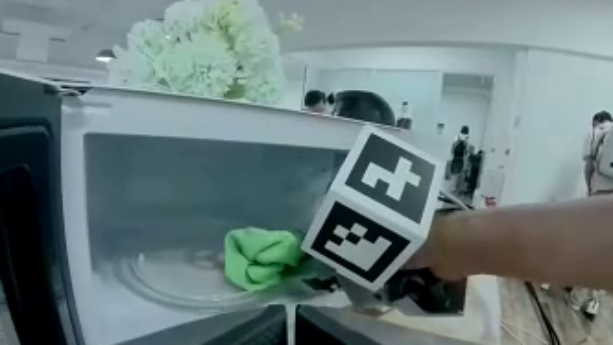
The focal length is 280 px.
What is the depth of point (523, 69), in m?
2.398
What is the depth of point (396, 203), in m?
0.156
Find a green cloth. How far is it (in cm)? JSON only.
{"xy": [259, 257], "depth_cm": 27.5}
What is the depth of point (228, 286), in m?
0.303
